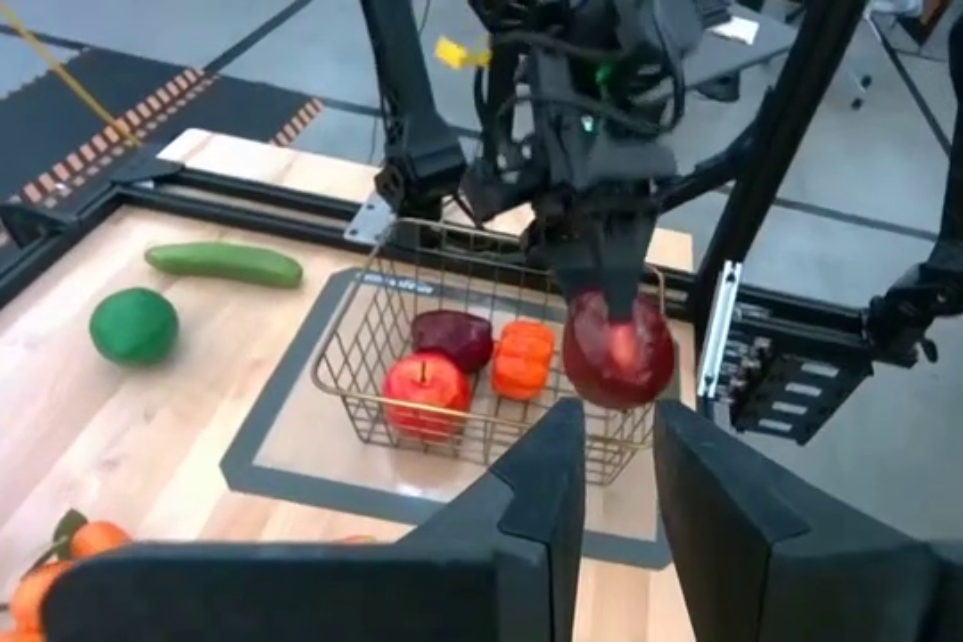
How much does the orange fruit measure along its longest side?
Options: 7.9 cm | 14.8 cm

7.9 cm

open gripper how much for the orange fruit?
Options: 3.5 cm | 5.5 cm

5.5 cm

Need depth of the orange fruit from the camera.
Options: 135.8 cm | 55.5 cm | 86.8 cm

55.5 cm

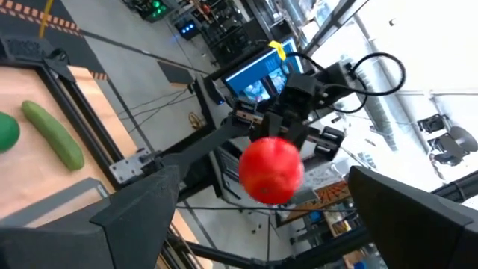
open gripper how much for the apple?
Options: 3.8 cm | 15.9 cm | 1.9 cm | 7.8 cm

7.8 cm

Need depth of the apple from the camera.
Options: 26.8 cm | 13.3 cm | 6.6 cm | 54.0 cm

26.8 cm

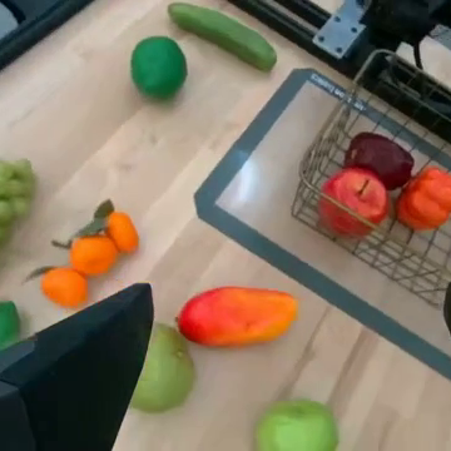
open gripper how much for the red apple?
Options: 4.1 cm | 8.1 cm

8.1 cm

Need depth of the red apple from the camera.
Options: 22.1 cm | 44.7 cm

44.7 cm

